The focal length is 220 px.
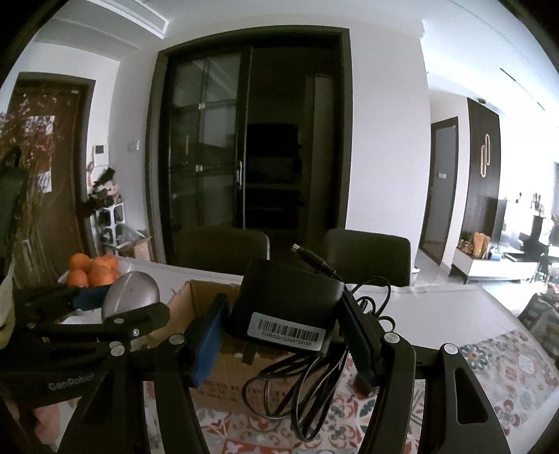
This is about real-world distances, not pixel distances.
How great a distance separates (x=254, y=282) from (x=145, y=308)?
82 millimetres

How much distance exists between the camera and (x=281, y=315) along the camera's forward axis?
0.094 meters

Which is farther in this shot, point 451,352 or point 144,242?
point 144,242

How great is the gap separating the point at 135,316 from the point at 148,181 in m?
1.777

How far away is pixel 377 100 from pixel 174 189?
168.4cm

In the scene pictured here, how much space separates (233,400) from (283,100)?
5.564ft

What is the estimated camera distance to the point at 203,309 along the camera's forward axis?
0.342m

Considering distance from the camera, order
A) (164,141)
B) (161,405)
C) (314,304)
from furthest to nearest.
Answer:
(164,141) > (314,304) > (161,405)

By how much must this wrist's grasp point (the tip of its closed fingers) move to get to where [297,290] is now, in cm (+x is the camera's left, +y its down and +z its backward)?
(-0.6, -1.3, 2.9)

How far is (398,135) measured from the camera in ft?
3.849

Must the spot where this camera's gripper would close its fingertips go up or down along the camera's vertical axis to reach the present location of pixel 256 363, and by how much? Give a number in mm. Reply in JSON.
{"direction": "down", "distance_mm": 85}

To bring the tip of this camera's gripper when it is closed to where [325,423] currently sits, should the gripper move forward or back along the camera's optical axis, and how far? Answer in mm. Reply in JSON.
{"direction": "forward", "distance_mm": 98}

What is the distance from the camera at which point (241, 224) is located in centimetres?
160.7

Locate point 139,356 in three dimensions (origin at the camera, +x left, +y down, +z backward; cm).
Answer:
(5.4, 4.4, -5.9)

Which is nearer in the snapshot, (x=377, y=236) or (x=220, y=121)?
(x=377, y=236)

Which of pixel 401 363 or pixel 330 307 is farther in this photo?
pixel 330 307

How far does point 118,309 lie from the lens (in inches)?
4.41

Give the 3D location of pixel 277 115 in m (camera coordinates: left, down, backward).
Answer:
(0.038, -0.923, -1.404)

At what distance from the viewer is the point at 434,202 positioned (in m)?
2.886

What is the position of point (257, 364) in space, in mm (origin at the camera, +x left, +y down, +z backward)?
(25, 123, -187)

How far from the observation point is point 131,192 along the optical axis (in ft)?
4.972

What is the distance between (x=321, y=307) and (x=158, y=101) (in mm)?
1975

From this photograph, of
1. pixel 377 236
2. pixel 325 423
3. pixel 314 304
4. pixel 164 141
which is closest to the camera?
pixel 314 304

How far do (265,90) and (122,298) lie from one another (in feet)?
5.476

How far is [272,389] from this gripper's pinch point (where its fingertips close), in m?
0.151

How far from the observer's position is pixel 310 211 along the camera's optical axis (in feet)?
5.372

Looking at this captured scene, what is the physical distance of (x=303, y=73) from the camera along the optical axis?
127.9cm
